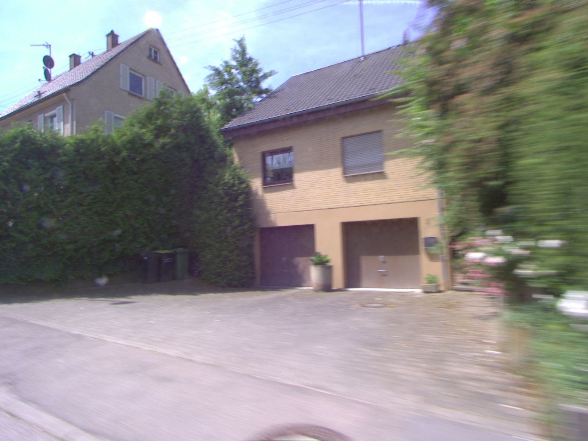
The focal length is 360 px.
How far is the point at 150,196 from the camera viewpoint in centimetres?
1187

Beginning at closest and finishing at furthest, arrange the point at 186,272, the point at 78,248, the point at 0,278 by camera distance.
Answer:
the point at 0,278, the point at 78,248, the point at 186,272

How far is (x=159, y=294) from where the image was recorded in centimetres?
956

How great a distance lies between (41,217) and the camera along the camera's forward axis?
31.1 feet

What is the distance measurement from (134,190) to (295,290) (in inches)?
241

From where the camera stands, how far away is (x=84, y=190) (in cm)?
1026

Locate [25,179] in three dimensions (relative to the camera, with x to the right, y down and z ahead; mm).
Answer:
(-7009, -1017, 9202)

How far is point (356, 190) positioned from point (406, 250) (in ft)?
7.85

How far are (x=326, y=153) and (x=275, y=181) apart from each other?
3.62 m

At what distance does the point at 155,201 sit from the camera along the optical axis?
12169mm

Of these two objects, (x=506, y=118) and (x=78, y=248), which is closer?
(x=506, y=118)

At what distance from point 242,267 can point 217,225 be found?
1.67 meters

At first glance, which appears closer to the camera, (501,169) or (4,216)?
(501,169)

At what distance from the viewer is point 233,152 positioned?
14.8 m

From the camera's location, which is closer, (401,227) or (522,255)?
(522,255)

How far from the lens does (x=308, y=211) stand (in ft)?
41.2

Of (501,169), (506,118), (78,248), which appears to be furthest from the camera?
(78,248)

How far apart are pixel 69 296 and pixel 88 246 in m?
2.44

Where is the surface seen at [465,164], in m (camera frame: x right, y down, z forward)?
(1.73, -0.55, 3.71)

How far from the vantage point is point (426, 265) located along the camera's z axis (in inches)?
422

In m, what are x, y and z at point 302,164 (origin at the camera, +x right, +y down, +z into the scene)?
(0.28, -1.90, 12.74)

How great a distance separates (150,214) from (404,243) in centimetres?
841

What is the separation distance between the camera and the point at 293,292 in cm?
1150
